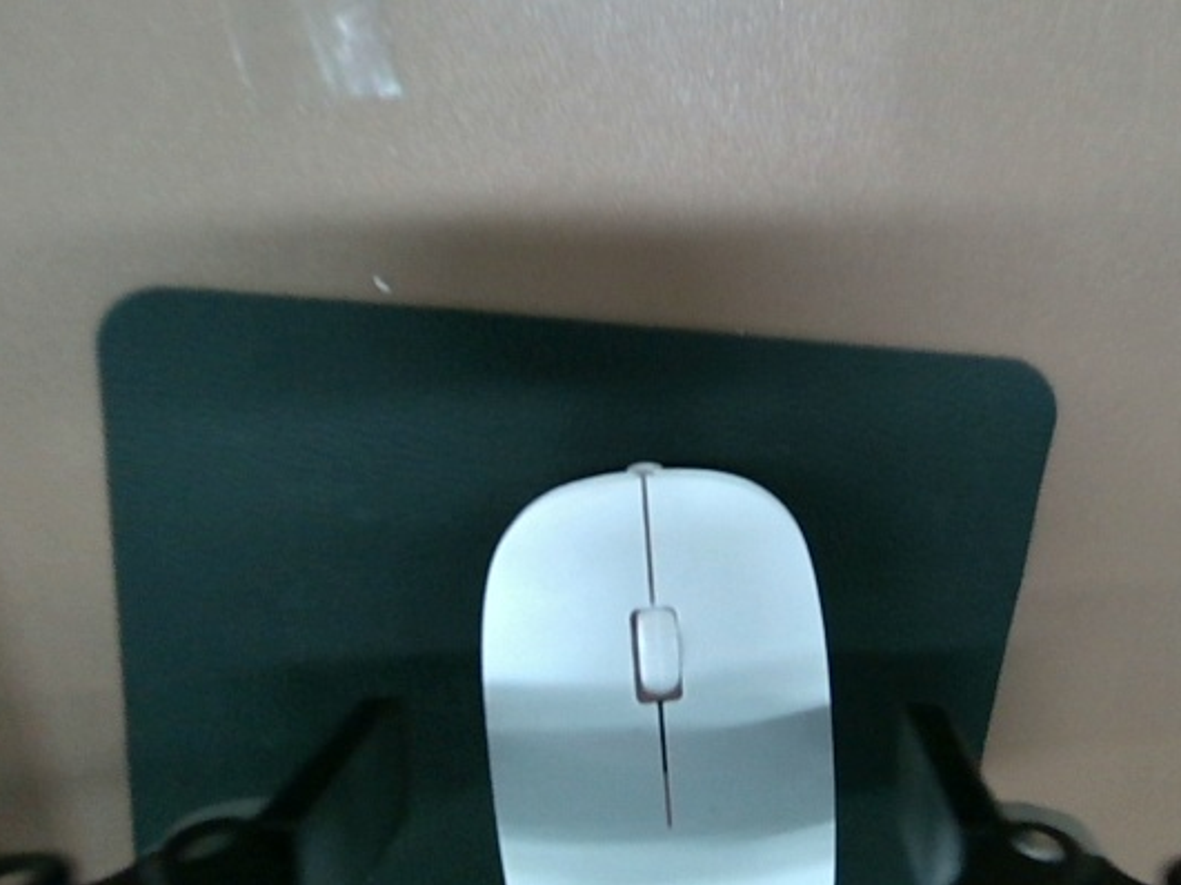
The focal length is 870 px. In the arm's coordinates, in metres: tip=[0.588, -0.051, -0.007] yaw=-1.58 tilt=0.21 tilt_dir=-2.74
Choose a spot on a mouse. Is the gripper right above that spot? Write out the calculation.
Mouse: pixel (657, 712)
Where the gripper would land: (653, 724)
Gap right in the image ≈ 0.001 m
Gap up in the image ≈ 0.016 m
Image right, in the arm's axes = (cos(yaw), sin(yaw)) = (cos(-1.58), sin(-1.58)) = (-0.009, -1.000)
Image up, in the arm's axes = (-sin(yaw), cos(yaw)) = (1.000, -0.009)
Move = gap right * image right + gap up * image up = 0.001 * (-0.009, -1.000) + 0.016 * (1.000, -0.009) = (0.016, -0.001) m
Goal = tip + move = (0.588, -0.051) + (0.016, -0.001) = (0.604, -0.052) m
Distance to move = sqrt(0.016^2 + (-0.001)^2) = 0.016 m
Lined up (within 0.02 m)? 0.016 < 0.02, so yes
